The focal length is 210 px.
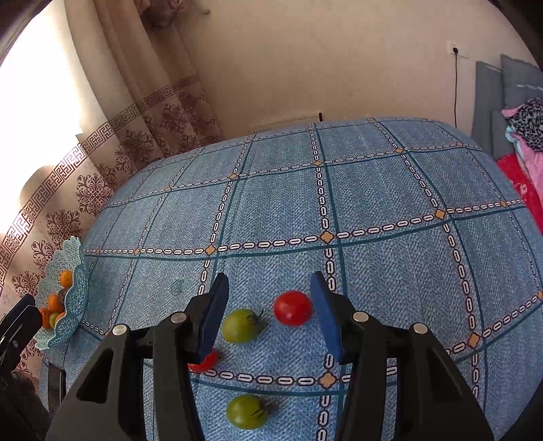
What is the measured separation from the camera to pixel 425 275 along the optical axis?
139 mm

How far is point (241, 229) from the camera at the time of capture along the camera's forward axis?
0.23 metres

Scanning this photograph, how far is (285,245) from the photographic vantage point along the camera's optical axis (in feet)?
0.68

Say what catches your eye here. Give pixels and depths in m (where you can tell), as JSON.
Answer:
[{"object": "green tomato", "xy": [240, 325], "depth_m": 0.143}, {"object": "red tomato", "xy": [292, 308], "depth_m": 0.144}, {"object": "basket", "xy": [76, 305]}]

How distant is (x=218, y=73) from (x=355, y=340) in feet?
3.99

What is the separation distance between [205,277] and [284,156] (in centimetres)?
21.8

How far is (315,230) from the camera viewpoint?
0.679 feet

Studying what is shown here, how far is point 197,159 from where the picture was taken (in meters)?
0.40

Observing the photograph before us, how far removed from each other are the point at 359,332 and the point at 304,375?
91 millimetres

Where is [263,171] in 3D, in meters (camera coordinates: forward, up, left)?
(0.302, 0.077, 0.008)

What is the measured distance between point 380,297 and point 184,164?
1.351 feet

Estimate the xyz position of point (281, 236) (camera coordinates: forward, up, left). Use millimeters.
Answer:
(215, -13, -13)

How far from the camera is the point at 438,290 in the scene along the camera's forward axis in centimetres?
12.7

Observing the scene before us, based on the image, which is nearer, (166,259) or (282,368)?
(282,368)

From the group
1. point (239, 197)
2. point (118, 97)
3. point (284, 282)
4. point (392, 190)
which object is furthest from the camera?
point (118, 97)

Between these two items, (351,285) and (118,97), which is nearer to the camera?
(351,285)

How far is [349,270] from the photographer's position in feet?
0.56

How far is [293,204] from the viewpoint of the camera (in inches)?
9.40
